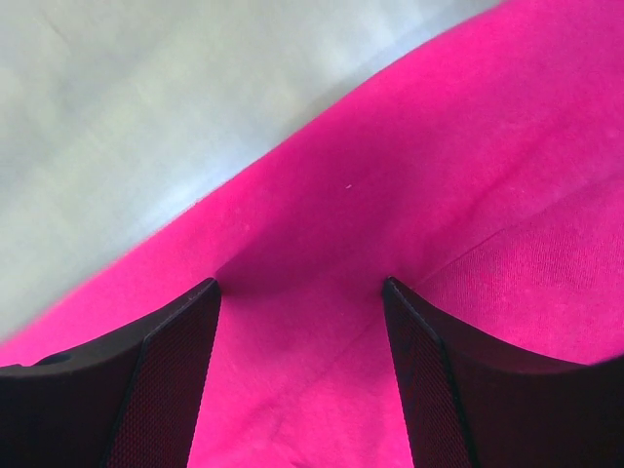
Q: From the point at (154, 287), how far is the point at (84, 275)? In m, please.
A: 0.039
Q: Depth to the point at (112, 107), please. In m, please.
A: 0.150
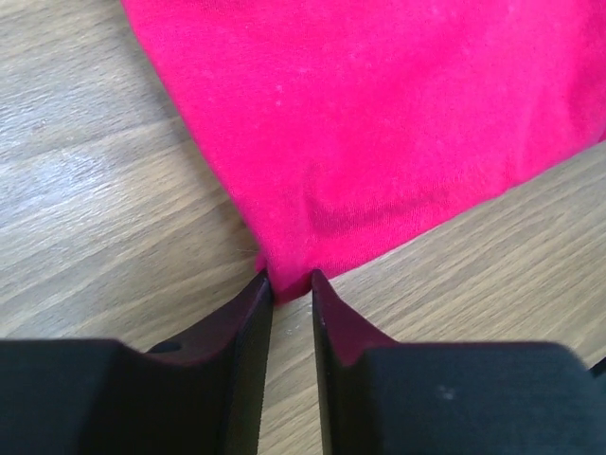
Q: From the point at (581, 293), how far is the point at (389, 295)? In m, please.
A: 0.137
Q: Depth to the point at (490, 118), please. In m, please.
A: 0.167
